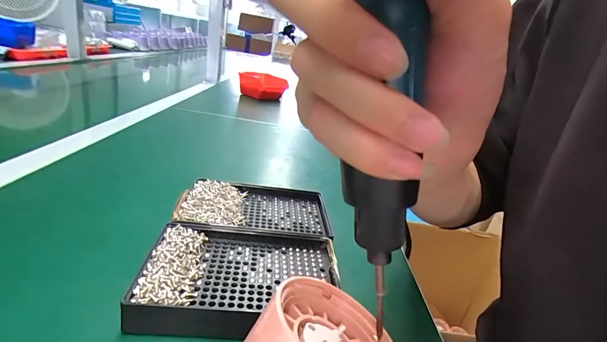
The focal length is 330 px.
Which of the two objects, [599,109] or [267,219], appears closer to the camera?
[599,109]

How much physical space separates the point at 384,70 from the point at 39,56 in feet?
3.901

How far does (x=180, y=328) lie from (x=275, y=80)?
0.916 meters

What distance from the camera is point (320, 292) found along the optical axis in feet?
0.549

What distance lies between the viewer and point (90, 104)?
3.076ft

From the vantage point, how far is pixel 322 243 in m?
0.282

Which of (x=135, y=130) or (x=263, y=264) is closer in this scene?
(x=263, y=264)

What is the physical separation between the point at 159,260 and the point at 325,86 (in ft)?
0.584

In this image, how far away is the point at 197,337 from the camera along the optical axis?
0.653ft

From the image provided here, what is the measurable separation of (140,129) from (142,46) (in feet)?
3.992

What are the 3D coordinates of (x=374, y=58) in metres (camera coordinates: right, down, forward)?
(0.021, -0.034, 0.098)

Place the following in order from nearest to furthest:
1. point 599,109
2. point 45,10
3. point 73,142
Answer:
point 599,109
point 73,142
point 45,10

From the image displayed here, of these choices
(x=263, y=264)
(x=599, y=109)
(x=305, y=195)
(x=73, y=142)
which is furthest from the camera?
(x=73, y=142)

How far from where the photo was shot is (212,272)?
234 mm

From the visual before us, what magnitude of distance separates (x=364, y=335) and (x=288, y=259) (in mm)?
110

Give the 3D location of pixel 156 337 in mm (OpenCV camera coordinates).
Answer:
(-87, 98, 194)

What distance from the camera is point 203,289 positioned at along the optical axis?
0.218 metres

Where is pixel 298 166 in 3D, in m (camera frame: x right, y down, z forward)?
(-0.007, -0.007, 0.496)

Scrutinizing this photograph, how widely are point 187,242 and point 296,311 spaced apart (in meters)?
0.126

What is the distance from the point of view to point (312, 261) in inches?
10.42

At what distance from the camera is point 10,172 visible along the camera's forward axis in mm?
375

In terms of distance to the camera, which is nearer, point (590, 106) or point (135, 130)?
point (590, 106)

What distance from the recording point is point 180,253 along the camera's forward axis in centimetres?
23.6
